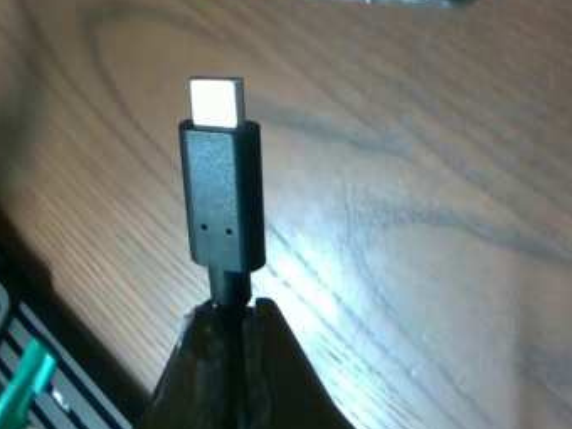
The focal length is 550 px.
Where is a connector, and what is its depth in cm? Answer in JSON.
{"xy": [217, 133], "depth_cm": 8.8}
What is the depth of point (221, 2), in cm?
30.1
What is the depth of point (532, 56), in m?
0.226
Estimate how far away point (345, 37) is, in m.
0.266
